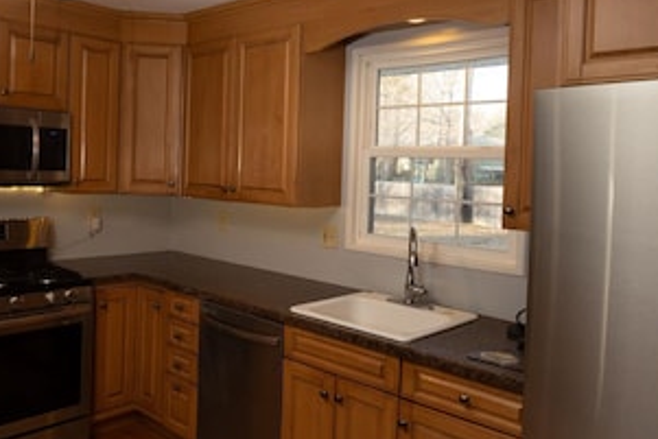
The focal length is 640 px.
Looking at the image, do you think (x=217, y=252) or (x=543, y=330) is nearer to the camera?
(x=543, y=330)

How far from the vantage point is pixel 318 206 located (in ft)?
10.6

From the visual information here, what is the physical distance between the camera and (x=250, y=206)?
3.83 metres

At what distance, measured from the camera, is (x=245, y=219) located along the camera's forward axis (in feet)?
12.6

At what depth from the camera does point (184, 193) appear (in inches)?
148

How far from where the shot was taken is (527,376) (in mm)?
1749

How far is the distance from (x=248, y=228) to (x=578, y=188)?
250cm

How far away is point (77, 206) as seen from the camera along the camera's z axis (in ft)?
12.7

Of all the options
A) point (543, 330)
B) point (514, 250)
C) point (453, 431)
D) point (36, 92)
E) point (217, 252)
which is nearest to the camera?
point (543, 330)

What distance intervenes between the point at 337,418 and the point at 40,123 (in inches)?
84.6

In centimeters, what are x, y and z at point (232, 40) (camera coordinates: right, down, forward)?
(-52, -97, 340)

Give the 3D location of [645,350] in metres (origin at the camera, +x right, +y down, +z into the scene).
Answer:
(0.75, 0.31, 1.50)

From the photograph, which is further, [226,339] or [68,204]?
[68,204]

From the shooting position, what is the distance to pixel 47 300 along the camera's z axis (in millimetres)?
3138

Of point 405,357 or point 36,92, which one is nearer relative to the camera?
point 405,357

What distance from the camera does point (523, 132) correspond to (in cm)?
219

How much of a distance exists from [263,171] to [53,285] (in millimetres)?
1170

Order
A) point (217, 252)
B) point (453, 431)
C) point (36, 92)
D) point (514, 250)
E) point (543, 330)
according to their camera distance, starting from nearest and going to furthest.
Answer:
1. point (543, 330)
2. point (453, 431)
3. point (514, 250)
4. point (36, 92)
5. point (217, 252)

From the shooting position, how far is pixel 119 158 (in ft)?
12.2

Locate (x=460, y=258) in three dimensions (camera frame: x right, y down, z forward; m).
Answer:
(0.58, 0.17, 2.83)

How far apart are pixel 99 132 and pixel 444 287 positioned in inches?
83.9

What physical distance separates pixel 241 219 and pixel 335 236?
0.78 m

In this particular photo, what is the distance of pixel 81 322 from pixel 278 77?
160 centimetres
